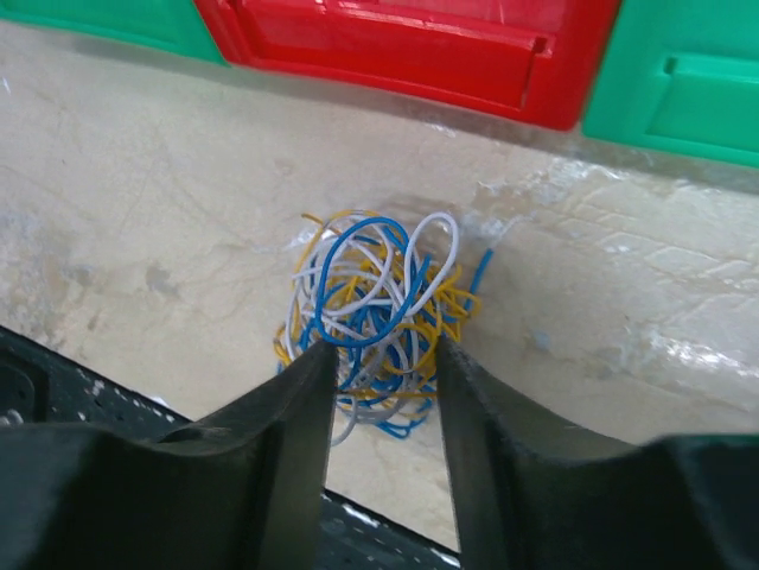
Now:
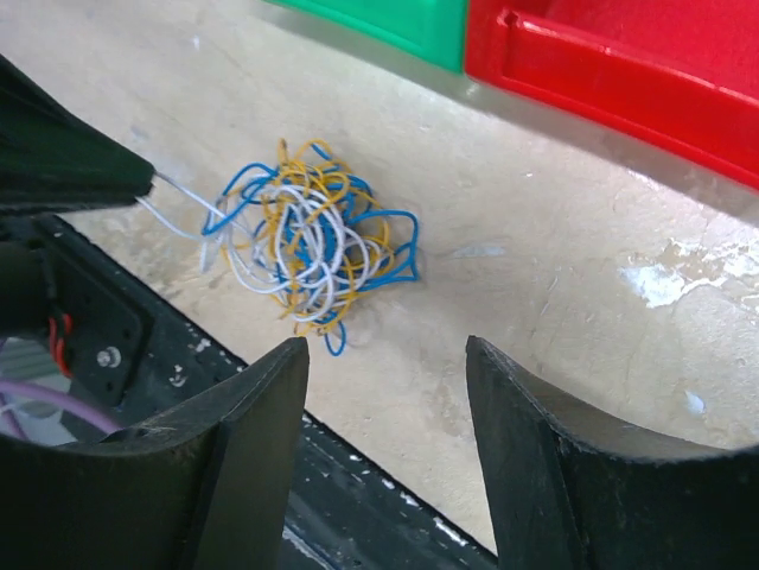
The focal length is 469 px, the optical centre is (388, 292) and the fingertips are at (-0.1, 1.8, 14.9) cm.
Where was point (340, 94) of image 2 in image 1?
[150, 108]
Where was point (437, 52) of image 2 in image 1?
[193, 47]
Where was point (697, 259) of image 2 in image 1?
[507, 197]
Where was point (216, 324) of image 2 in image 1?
[104, 364]
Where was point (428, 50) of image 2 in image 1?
[185, 47]
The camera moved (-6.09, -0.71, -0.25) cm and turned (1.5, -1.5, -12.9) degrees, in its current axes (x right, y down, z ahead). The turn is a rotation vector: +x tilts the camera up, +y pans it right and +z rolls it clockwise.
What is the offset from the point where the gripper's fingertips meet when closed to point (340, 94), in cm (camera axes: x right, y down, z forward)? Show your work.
Same point in image 1: (150, 108)
Lens distortion: small
Corrected for the turn = (150, 108) rotated by (-1.5, 1.5, 12.9) degrees = (212, 78)
Disparity in x = 212 - 340 = -128 px
Pixels from centre = 212 - 388 = -176 px
Depth = (focal length * move right - pixels from centre * move ahead) / disparity = (469 * (-6.09) - (-176) * (-0.25)) / (-128) = (-2856.21 - 44) / (-128) = -2900.21 / (-128) = 22.7 cm
Right of the camera = (x - centre x) * depth / focal length = (340 - 388) * 22.7 / 469 = -2.3 cm
Down from the camera = (y - centre y) * depth / focal length = (94 - 292) * 22.7 / 469 = -9.6 cm
Offset = (right, down, depth) - fingertips = (-2.3, -9.6, 22.7) - (-0.1, 1.8, 14.9) = (-2.2, -11.4, 7.8) cm
If I closed now, would that point be between the fingertips? no
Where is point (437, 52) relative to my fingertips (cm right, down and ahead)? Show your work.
Same point in image 1: (193, 47)
Lens distortion: small
Corrected for the turn = (193, 47) rotated by (-1.5, 1.5, 12.9) degrees = (266, 29)
Disparity in x = 266 - 437 = -171 px
Pixels from centre = 266 - 388 = -122 px
Depth = (focal length * move right - pixels from centre * move ahead) / disparity = (469 * (-6.09) - (-122) * (-0.25)) / (-171) = (-2856.21 - 30.5) / (-171) = -2886.71 / (-171) = 16.9 cm
Right of the camera = (x - centre x) * depth / focal length = (437 - 388) * 16.9 / 469 = 1.8 cm
Down from the camera = (y - centre y) * depth / focal length = (52 - 292) * 16.9 / 469 = -8.6 cm
Offset = (right, down, depth) - fingertips = (1.8, -8.6, 16.9) - (-0.1, 1.8, 14.9) = (1.9, -10.4, 2.0) cm
If I closed now, would that point be between the fingertips? no
